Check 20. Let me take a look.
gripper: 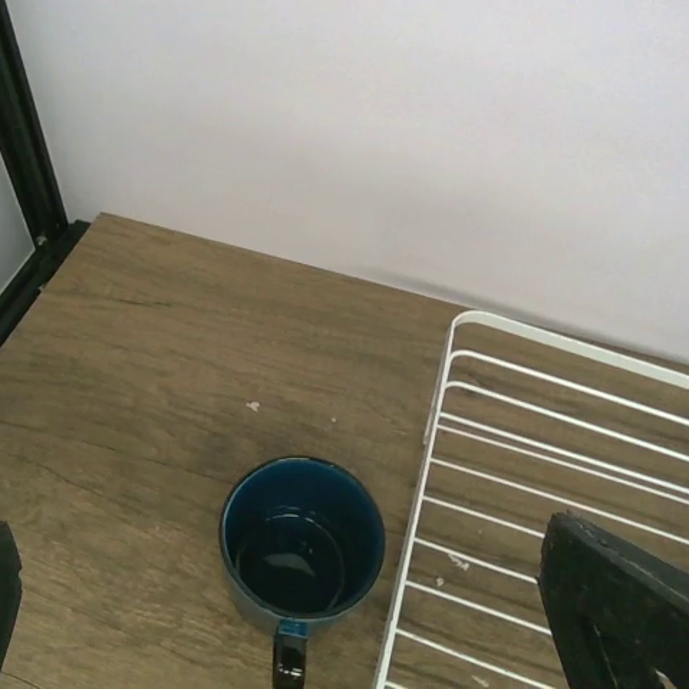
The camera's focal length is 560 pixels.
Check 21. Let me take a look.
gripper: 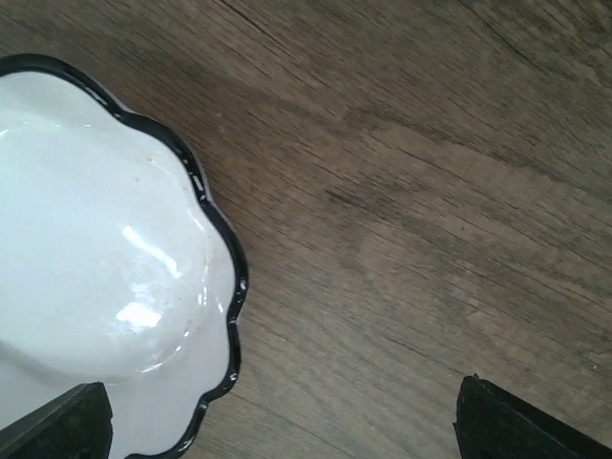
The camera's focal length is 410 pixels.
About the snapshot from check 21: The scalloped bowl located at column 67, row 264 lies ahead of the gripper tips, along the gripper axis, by 7.6 cm.
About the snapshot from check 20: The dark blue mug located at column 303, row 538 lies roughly 30.0 cm from the fingertips.
